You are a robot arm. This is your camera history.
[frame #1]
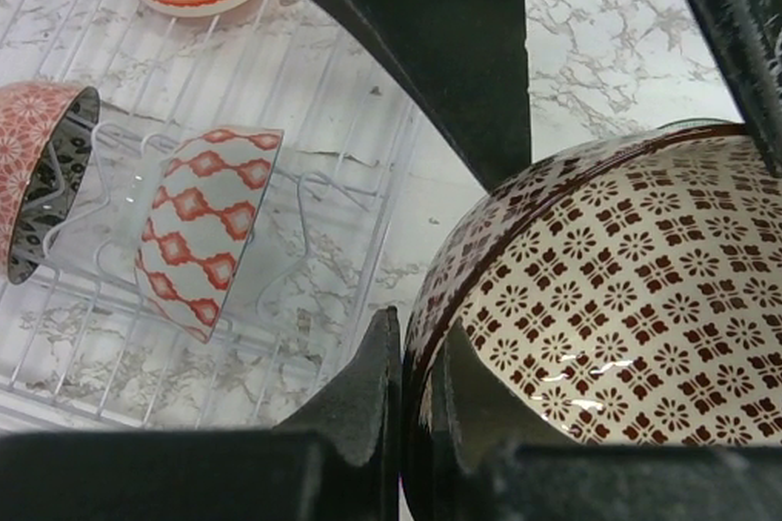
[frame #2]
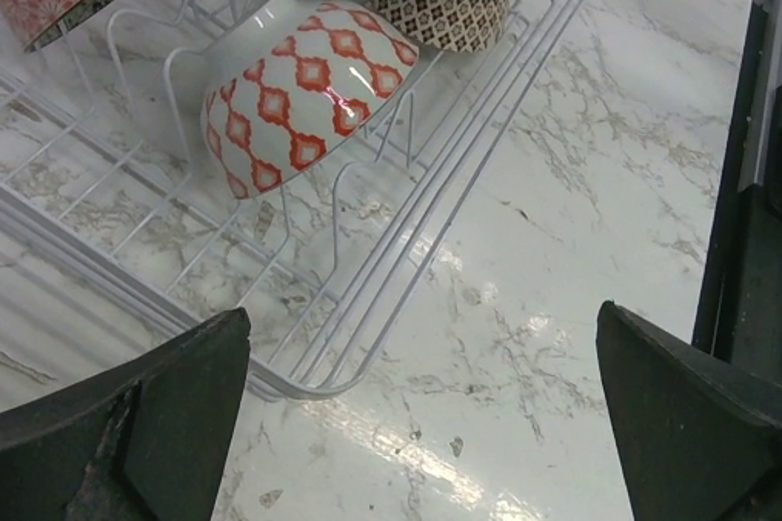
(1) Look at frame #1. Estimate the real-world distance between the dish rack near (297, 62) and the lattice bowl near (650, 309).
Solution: ~33.4 centimetres
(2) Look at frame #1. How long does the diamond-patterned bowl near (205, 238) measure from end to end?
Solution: That's around 9.1 centimetres.
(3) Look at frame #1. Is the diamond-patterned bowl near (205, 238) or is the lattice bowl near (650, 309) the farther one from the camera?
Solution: The diamond-patterned bowl, it's more distant.
